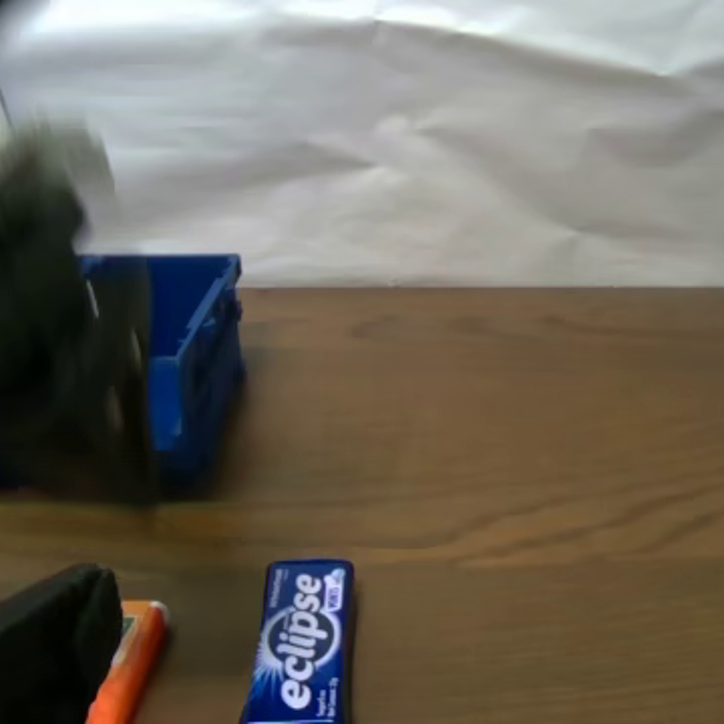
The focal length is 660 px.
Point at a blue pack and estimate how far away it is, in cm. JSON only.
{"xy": [300, 692], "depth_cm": 24.0}
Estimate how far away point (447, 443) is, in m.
0.413
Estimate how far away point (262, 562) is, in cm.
32.4
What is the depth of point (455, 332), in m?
0.546
